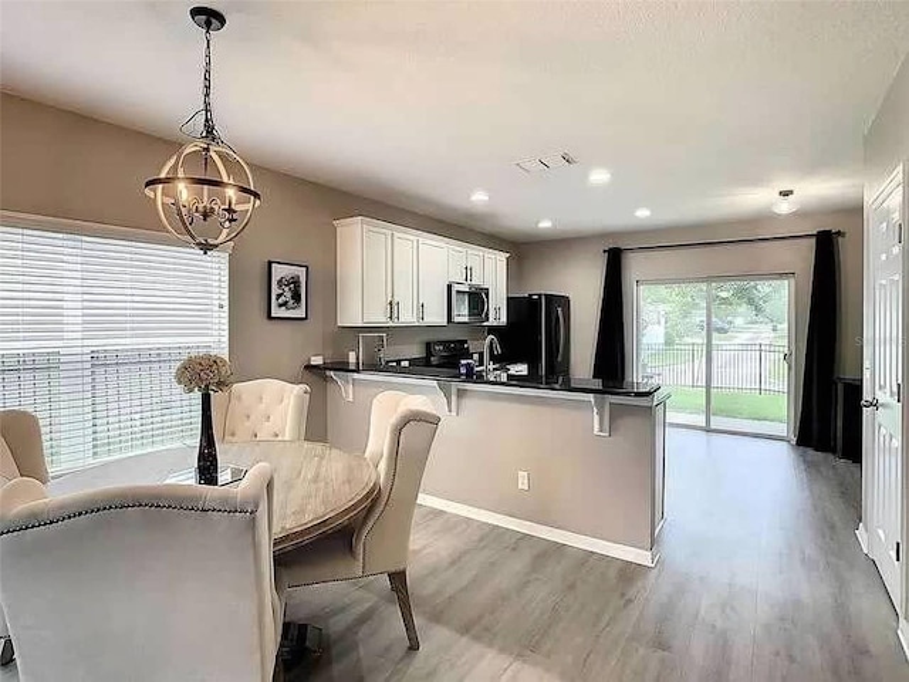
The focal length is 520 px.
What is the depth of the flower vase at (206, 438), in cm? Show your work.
Opposite edges: (207, 391), (207, 485)
Actual span: about 36.0 cm
Span in the image = 485 - 391 = 94 px
Depth = focal length * actual span / span in the image = 520 * 36.0 / 94 = 199.1 cm
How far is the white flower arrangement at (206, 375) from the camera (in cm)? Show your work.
Opposite edges: (174, 373), (232, 373)
Actual span: about 21.7 cm
Span in the image = 232 - 174 = 58 px
Depth = focal length * actual span / span in the image = 520 * 21.7 / 58 = 194.6 cm
